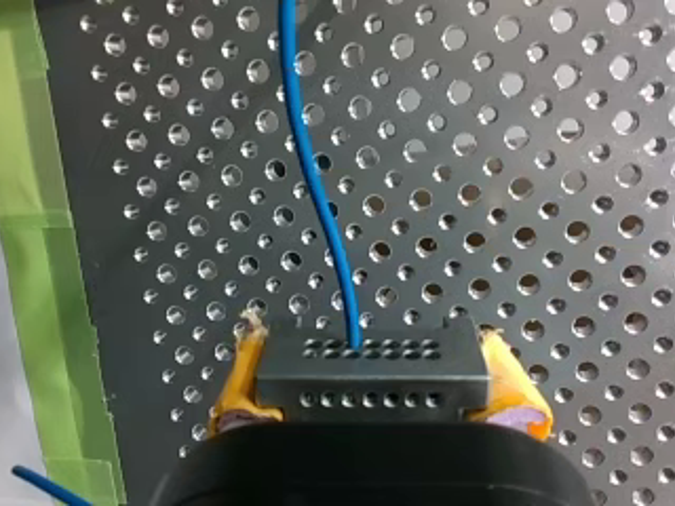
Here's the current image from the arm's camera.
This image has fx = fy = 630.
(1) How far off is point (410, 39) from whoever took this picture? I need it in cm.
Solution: It's 24.9 centimetres away.
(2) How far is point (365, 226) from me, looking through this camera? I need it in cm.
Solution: Point (365, 226) sits about 26.9 centimetres away.
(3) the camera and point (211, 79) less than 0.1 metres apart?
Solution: nope
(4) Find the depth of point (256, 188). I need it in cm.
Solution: About 27.5 centimetres from the camera.
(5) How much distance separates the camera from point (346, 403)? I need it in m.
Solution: Depth: 0.111 metres.
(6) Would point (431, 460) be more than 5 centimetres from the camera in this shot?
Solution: yep
